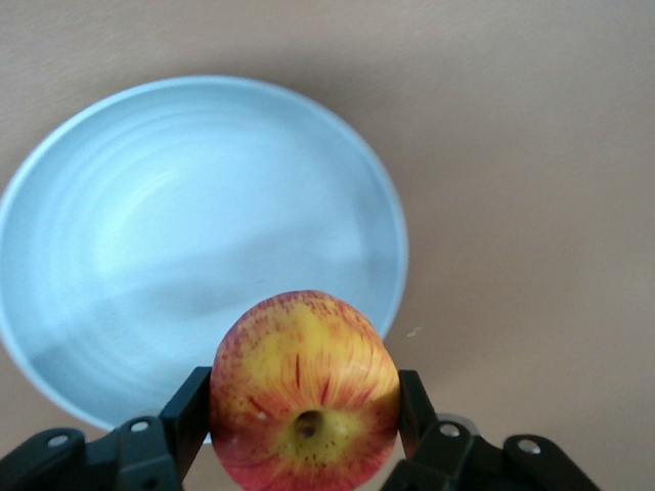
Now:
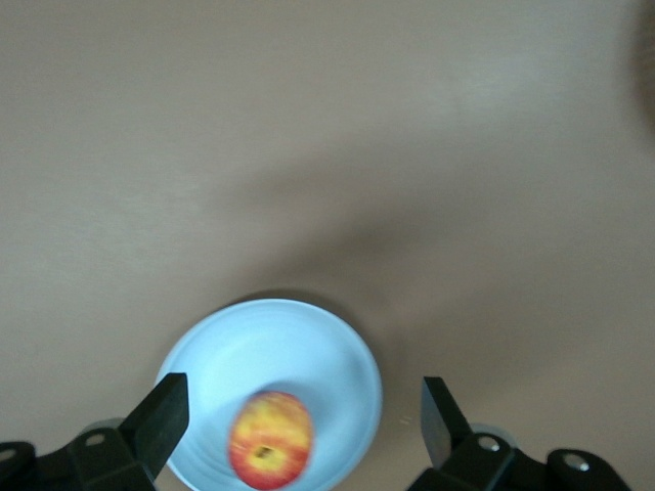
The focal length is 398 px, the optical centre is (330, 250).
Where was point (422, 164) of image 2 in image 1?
out of view
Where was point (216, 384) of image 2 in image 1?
[133, 239]
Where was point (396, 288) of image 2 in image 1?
[453, 131]
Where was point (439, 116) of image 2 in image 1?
out of view
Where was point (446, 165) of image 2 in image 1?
out of view
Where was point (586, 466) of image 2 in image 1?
on the gripper
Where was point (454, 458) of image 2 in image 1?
on the gripper
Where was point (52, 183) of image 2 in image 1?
out of view
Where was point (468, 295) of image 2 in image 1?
[542, 164]
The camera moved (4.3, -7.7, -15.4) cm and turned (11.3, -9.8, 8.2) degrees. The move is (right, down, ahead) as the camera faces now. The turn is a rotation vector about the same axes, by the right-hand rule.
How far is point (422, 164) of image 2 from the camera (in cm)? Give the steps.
Same point in image 1: out of view, so can't triangulate
Estimated depth ≈ 37.8 cm
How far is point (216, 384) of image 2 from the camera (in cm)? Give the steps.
Same point in image 1: (133, 239)
Lens distortion: small
Without the rotation = (133, 239) rotated by (-11.3, 9.8, -8.2) degrees = (215, 339)
Disparity in y = 339 - 384 = -45 px
Pixels from centre = 339 - 250 = 89 px
Depth = (focal length · move down - pixels from centre · move ahead) / disparity = (398 · (-7.7) - 89 · (-15.4)) / (-45) = (-3064.6 - (-1370.6)) / (-45) = -1694 / (-45) = 37.6 cm
